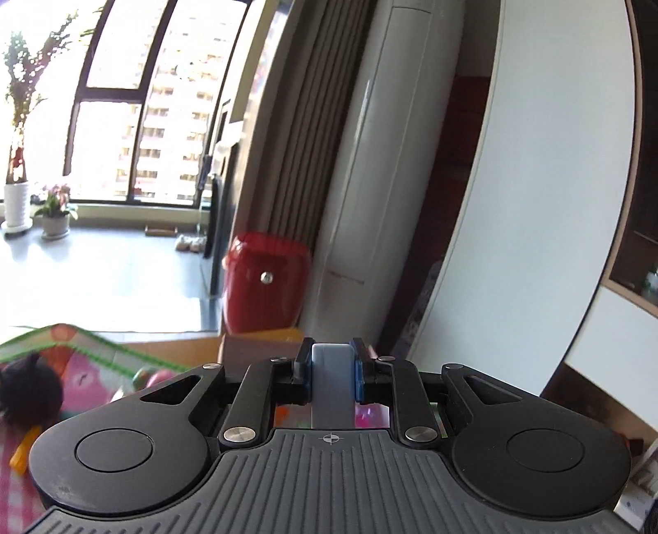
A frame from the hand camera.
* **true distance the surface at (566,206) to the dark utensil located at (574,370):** not in frame
* **shallower of the surface at (229,21) and the surface at (570,257):** the surface at (570,257)
* **white cabinet position in the image:** (370,185)
